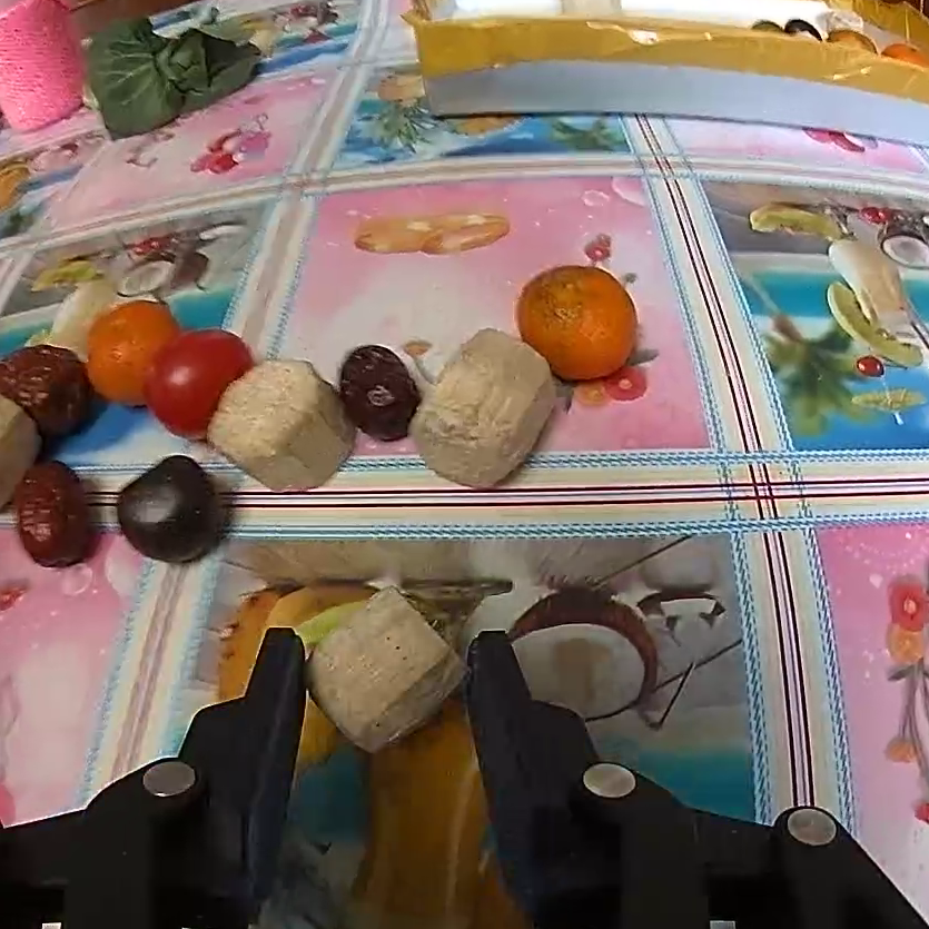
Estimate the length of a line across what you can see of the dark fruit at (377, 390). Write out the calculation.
Real span ≈ 2.3 cm
Edge pixels: (361, 431), (393, 352)
Span in the image = √((393 − 361)² + (431 − 352)²) = 85 px
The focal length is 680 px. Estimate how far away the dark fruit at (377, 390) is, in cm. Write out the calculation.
Depth = focal length × real span ÷ span in the image = 680 × 2.3 ÷ 85 = 18.4 cm
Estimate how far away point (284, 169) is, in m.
0.275
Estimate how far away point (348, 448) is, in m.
0.174
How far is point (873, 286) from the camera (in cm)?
17.7
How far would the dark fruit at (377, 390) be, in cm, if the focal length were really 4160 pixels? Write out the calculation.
Depth = focal length × real span ÷ span in the image = 4160 × 2.3 ÷ 85 = 112.6 cm
